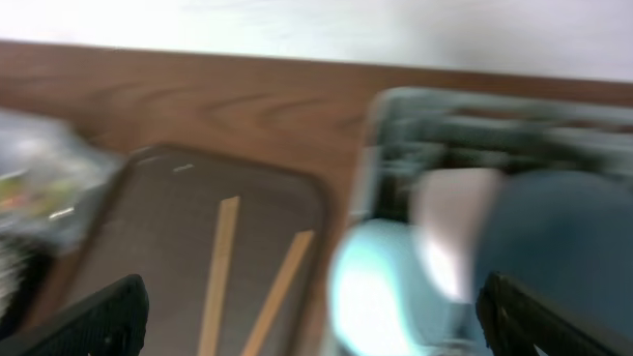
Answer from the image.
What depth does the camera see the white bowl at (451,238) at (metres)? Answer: Around 0.256 m.
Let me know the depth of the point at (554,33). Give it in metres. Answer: Around 0.362 m.
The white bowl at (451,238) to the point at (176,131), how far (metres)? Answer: Around 0.394 m.
